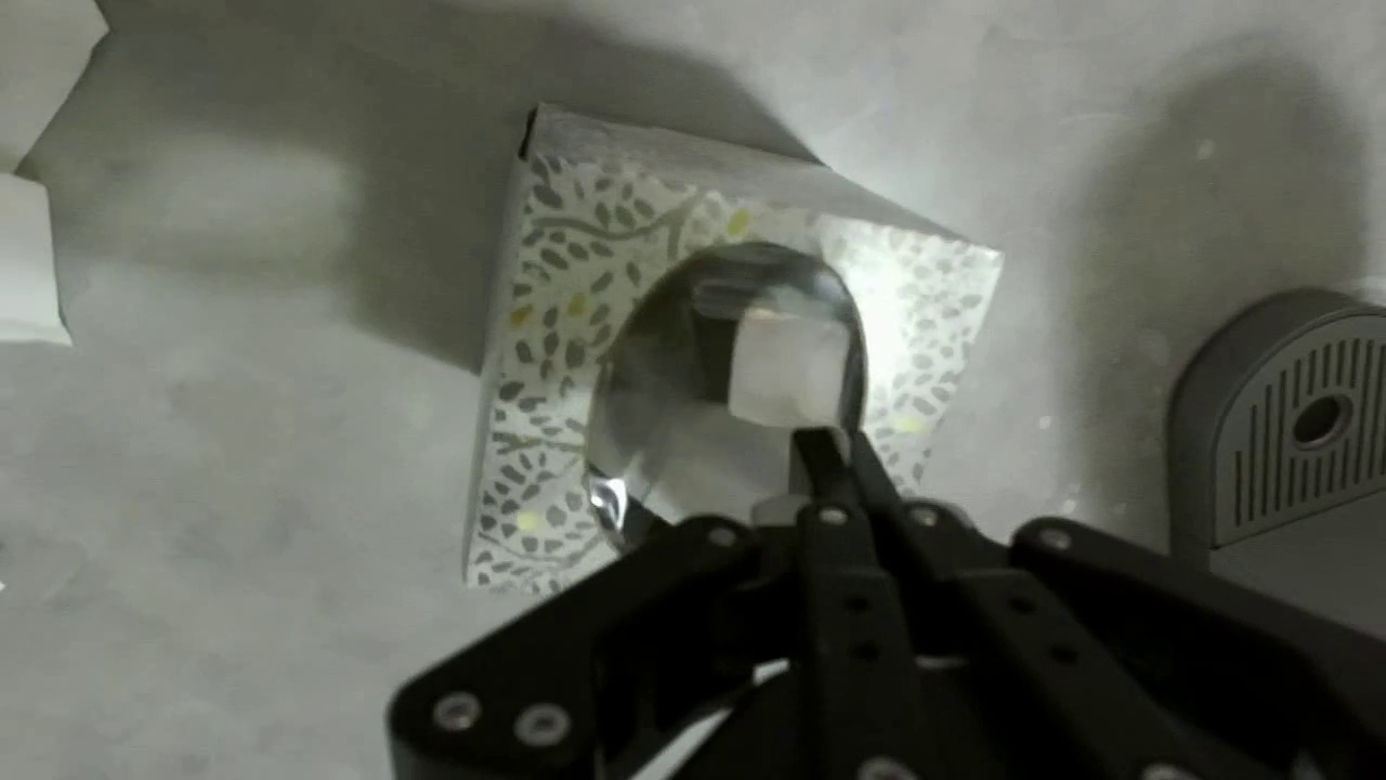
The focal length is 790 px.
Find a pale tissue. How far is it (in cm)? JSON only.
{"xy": [788, 369], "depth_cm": 16.9}
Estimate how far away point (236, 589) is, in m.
0.346
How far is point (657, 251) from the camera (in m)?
0.167
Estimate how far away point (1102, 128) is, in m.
0.308
